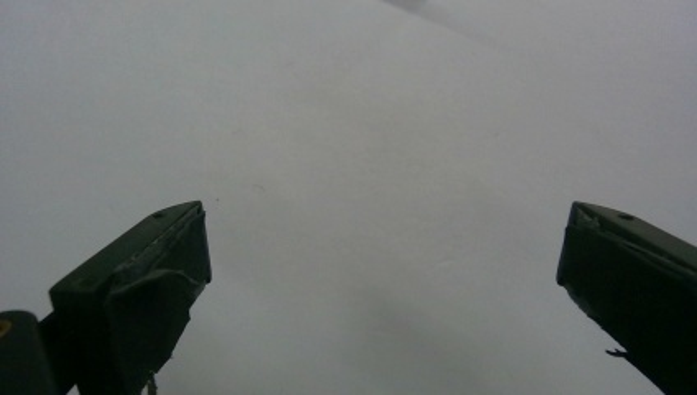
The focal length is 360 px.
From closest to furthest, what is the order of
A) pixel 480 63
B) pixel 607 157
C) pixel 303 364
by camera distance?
pixel 303 364
pixel 607 157
pixel 480 63

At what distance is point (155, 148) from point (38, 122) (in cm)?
7.2

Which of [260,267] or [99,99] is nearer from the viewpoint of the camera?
[260,267]

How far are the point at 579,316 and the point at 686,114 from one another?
15.3 centimetres

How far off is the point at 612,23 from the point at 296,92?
223mm

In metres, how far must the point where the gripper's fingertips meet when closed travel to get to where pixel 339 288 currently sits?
0.058

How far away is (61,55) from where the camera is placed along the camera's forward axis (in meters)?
0.222

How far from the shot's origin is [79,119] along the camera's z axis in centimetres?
19.9

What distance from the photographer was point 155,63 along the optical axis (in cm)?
21.9

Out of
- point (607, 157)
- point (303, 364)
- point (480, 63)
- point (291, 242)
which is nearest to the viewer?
point (303, 364)

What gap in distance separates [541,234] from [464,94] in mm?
91

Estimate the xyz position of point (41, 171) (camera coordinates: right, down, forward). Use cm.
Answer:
(-15.8, -1.4, 18.4)

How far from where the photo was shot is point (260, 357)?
0.145 meters

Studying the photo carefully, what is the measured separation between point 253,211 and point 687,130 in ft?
0.817

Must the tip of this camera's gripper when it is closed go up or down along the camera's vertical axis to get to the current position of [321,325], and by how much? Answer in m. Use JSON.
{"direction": "down", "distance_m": 0.046}

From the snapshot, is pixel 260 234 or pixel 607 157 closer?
pixel 260 234

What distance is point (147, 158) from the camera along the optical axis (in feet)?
0.616

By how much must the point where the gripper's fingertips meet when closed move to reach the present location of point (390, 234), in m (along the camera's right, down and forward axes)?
(0.012, 0.009, 0.058)

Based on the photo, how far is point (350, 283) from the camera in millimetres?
159

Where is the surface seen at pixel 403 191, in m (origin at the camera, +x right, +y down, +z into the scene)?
(0.029, -0.003, 0.181)

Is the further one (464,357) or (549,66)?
(549,66)

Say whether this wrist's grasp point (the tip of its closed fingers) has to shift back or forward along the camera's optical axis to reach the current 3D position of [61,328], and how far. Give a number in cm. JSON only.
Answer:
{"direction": "back", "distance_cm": 5.5}

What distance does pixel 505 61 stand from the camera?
22.4 centimetres

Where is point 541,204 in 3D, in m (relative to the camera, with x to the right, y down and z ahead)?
(0.099, 0.003, 0.180)

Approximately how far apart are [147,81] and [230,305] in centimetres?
14.7

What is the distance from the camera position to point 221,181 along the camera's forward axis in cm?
18.2

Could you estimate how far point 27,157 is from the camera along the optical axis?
7.40 inches
